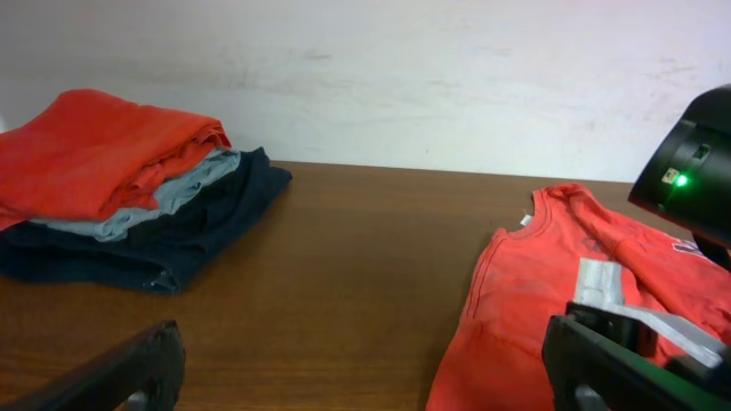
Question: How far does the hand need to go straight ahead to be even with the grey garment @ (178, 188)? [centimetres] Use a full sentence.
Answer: For the fingertips to be even with the grey garment @ (178, 188), the arm must advance 29.6 cm.

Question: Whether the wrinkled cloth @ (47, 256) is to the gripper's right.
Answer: No

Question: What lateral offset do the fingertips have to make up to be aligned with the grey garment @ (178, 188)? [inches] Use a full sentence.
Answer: Laterally, the grey garment @ (178, 188) lies away from the gripper tips by 8.0 in left.

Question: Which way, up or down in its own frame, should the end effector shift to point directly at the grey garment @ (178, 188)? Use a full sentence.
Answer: For pointing at the grey garment @ (178, 188), the required vertical shift in the gripper frame is down.

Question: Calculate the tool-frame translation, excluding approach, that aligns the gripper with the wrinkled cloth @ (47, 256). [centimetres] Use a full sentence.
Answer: The sideways and vertical offset from the gripper's axis to the wrinkled cloth @ (47, 256) is 29.9 cm left and 12.1 cm down.

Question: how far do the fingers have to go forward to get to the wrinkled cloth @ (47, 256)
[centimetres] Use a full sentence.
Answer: The approach depth from the fingertips to the wrinkled cloth @ (47, 256) is about 21.6 cm.

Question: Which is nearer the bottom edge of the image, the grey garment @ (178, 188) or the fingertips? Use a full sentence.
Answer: The fingertips are nearer the bottom of the image than the grey garment @ (178, 188).

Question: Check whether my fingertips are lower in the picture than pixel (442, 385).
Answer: No.

